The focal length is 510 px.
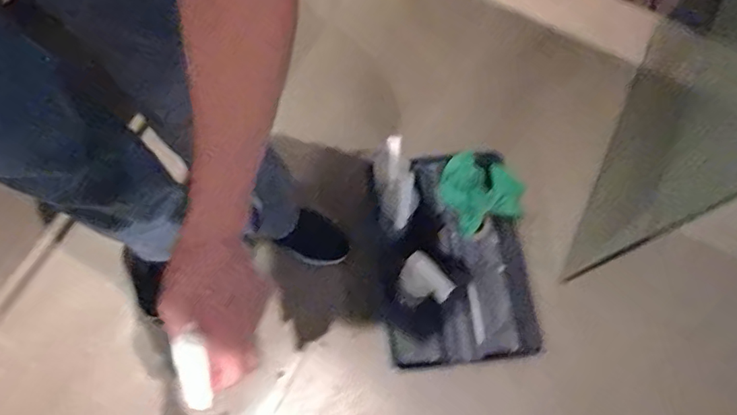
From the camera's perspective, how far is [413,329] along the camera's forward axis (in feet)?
3.11

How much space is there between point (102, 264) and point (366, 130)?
0.65 m

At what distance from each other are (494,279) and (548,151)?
35.3 cm

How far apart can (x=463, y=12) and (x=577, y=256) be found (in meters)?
0.63

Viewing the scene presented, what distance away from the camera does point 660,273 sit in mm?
1111

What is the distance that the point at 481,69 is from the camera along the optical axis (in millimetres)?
1208

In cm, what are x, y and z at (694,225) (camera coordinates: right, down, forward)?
(71.4, 3.9, 111.5)

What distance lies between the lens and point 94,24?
50.7 centimetres

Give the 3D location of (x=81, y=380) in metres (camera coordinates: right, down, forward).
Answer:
(-0.511, 0.309, 0.907)

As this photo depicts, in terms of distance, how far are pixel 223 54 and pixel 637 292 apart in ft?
3.52

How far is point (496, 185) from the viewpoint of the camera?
98.7cm

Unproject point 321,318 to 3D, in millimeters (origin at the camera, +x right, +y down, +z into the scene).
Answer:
(-91, 216, 987)

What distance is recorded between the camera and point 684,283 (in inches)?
42.93

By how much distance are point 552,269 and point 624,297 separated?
0.543 ft

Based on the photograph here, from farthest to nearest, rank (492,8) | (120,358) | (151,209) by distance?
(492,8), (120,358), (151,209)

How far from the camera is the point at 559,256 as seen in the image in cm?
113.0

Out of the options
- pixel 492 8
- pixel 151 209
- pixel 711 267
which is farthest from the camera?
pixel 492 8

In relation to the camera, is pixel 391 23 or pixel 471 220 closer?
pixel 471 220

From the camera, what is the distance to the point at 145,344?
0.97 meters

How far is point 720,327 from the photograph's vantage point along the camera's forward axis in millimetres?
1042

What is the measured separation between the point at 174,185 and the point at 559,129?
813 mm

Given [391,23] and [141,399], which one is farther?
[391,23]

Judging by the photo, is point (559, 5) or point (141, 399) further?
point (559, 5)
